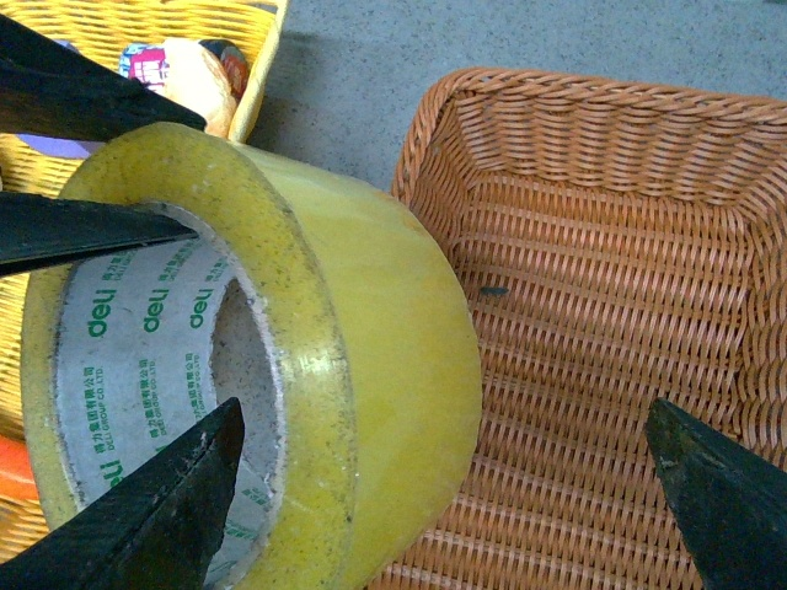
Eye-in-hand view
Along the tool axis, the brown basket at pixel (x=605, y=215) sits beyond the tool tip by 8.4 inches.
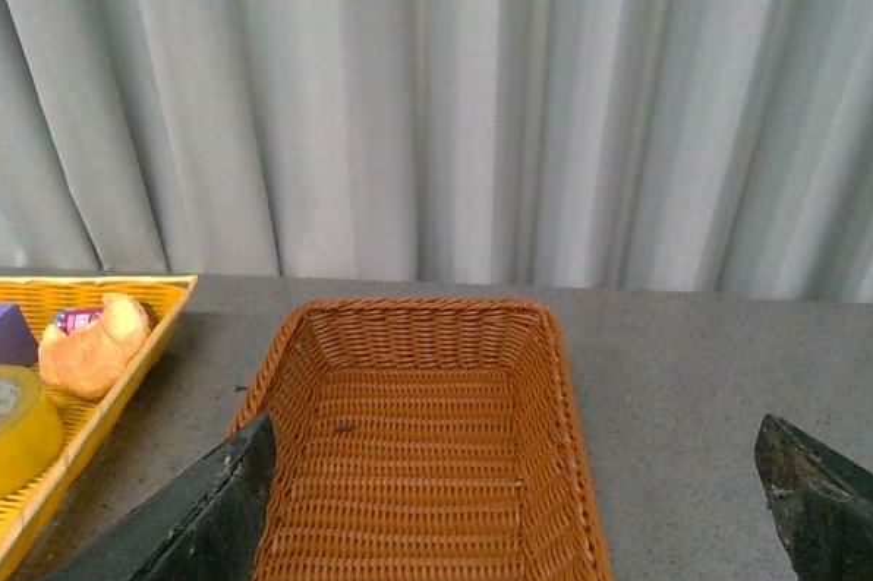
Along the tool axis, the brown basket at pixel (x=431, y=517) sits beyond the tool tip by 7.8 inches.
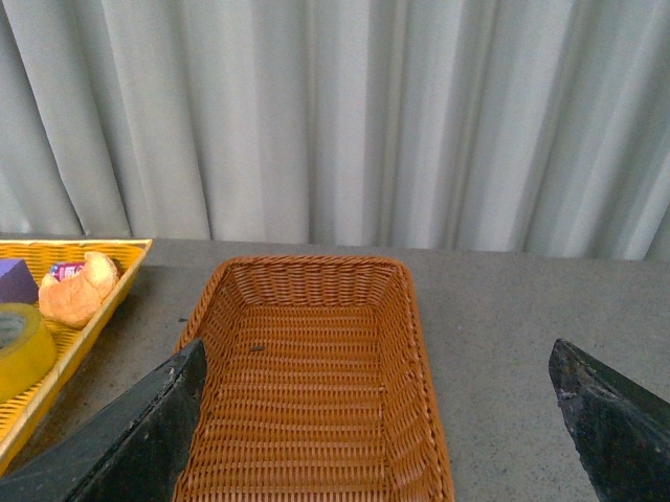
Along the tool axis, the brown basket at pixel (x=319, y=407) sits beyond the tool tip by 8.0 inches.
